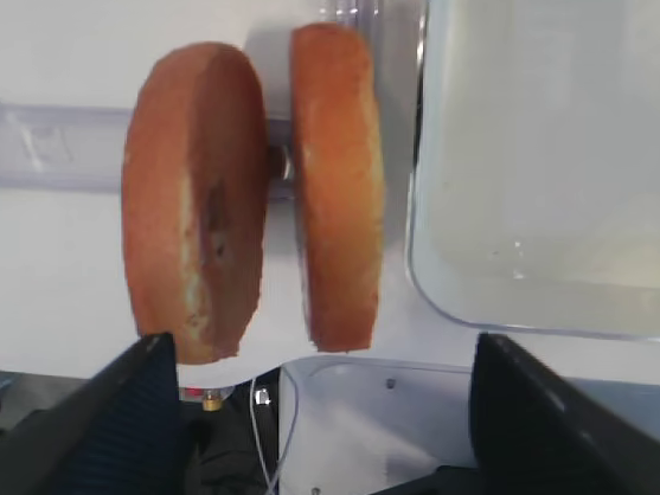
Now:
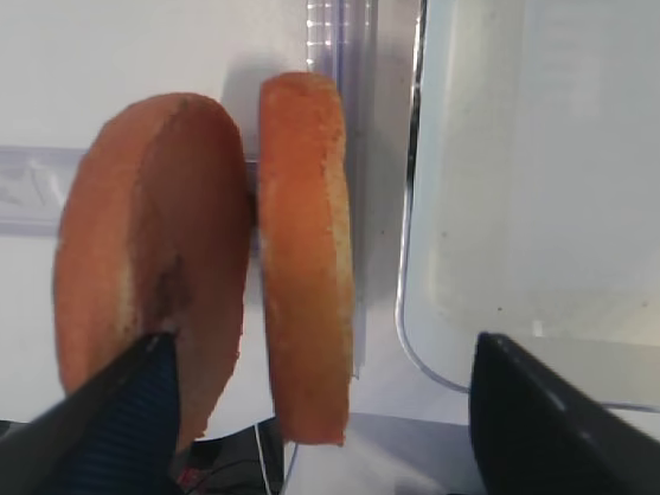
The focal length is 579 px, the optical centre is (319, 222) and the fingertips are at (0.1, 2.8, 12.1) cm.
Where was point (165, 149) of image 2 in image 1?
[210, 84]
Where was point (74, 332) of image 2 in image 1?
[141, 233]
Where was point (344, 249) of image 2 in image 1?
[376, 159]
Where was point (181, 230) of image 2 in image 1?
[222, 159]
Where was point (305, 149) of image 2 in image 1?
[339, 76]
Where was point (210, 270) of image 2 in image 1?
[242, 203]
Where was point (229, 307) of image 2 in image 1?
[254, 244]
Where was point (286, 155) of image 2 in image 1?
[322, 81]
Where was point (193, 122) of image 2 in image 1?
[228, 67]
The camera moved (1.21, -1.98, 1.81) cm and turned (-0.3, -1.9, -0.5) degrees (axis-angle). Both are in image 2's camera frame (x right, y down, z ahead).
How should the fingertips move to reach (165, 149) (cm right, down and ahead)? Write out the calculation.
In image 1: (210, 84)
Lens distortion: small
With the camera's turn undone = (210, 84) rotated by (0.3, 1.9, 0.5) degrees = (231, 81)
Parallax in y = 81 - 149 = -68 px
Pixels from centre = 81 - 222 = -141 px
Depth = (focal length * move down - pixels from centre * move ahead) / parallax = (579 * (-1.98) - (-141) * 1.81) / (-68) = (-1146.42 - (-255.21)) / (-68) = -891.21 / (-68) = 13.1 cm
Right of the camera = (x - centre x) * depth / focal length = (165 - 319) * 13.1 / 579 = -3.5 cm
Down from the camera = (y - centre y) * depth / focal length = (149 - 222) * 13.1 / 579 = -1.7 cm
From the fingertips = (right, down, depth) - fingertips = (-3.5, -1.7, 13.1) - (0.1, 2.8, 12.1) = (-3.6, -4.5, 1.0) cm
Between the fingers? no
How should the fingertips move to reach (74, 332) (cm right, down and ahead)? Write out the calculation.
In image 1: (141, 233)
Lens distortion: small
With the camera's turn undone = (141, 233) rotated by (0.3, 1.9, 0.5) degrees = (162, 228)
Parallax in y = 228 - 332 = -104 px
Pixels from centre = 228 - 222 = 6 px
Depth = (focal length * move down - pixels from centre * move ahead) / parallax = (579 * (-1.98) - 6 * 1.81) / (-104) = (-1146.42 - 10.86) / (-104) = -1157.28 / (-104) = 11.1 cm
Right of the camera = (x - centre x) * depth / focal length = (74 - 319) * 11.1 / 579 = -4.7 cm
Down from the camera = (y - centre y) * depth / focal length = (332 - 222) * 11.1 / 579 = 2.1 cm
From the fingertips = (right, down, depth) - fingertips = (-4.7, 2.1, 11.1) - (0.1, 2.8, 12.1) = (-4.8, -0.7, -1.0) cm
Between the fingers? maybe
